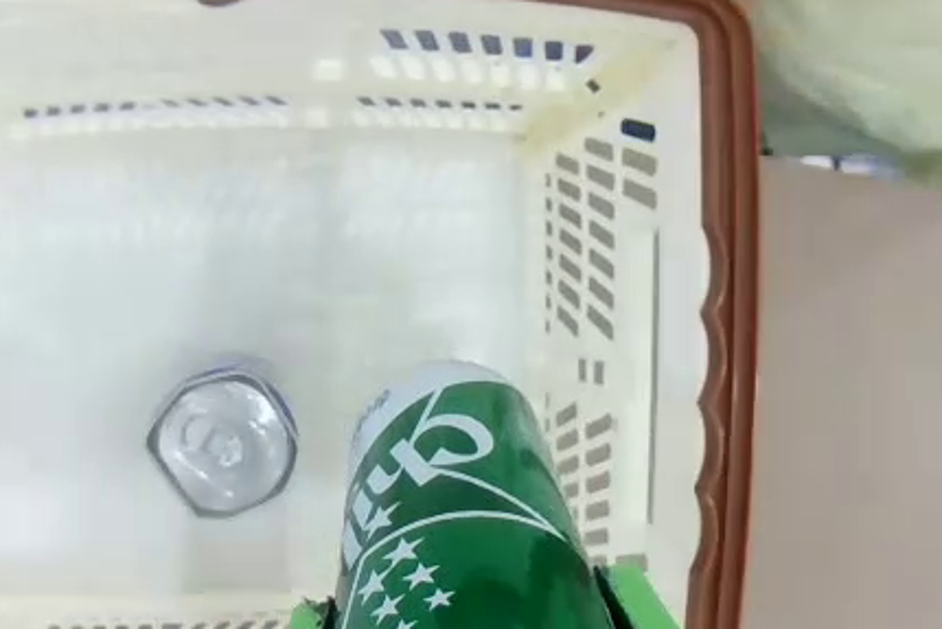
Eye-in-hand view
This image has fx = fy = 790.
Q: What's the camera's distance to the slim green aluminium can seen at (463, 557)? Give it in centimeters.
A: Roughly 13.3 centimeters from the viewpoint.
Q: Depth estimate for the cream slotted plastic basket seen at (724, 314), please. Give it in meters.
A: Somewhere near 0.221 meters.
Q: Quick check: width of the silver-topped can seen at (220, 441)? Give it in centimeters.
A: Around 7.0 centimeters, I'd say.
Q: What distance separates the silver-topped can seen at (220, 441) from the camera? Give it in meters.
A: Estimated at 0.387 meters.
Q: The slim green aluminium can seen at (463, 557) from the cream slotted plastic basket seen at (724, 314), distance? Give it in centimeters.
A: ~12.9 centimeters
